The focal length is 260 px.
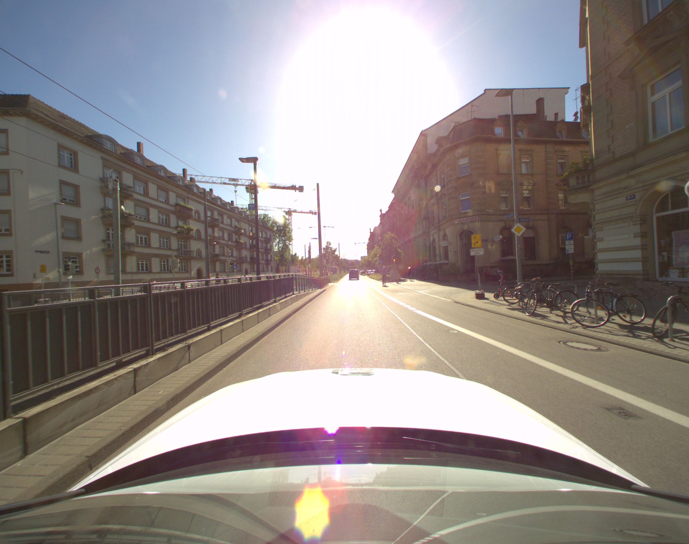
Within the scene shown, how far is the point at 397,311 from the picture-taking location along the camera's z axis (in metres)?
9.30

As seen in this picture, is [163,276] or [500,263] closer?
[500,263]

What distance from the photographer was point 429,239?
34.0m

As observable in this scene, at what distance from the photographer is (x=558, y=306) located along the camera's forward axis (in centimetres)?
803

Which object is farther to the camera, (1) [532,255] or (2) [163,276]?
(2) [163,276]

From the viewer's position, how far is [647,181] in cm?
883

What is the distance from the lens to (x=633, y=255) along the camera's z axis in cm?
945

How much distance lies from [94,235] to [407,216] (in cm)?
4230

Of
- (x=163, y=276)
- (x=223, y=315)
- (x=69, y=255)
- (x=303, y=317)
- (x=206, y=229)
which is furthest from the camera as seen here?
(x=206, y=229)

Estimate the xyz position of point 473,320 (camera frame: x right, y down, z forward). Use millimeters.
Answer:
(3622, 1451, 7554)

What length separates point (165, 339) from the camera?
371 centimetres

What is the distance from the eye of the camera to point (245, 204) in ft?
26.4

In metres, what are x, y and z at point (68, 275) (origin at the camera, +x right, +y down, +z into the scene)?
(-25.16, 0.45, 23.15)

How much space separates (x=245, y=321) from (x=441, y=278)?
2234 centimetres

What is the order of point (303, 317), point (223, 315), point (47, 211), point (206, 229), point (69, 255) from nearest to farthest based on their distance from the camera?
1. point (223, 315)
2. point (303, 317)
3. point (47, 211)
4. point (69, 255)
5. point (206, 229)

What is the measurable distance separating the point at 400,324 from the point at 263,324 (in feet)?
12.1

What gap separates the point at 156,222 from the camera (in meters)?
33.7

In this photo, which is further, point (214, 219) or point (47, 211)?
point (214, 219)

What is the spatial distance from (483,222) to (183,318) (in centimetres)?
2559

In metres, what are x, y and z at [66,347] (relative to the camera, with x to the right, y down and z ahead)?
(-2.67, 0.72, 2.44)

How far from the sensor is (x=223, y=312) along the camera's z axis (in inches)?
213

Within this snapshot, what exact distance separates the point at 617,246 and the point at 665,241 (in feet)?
3.89

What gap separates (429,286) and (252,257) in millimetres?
53021
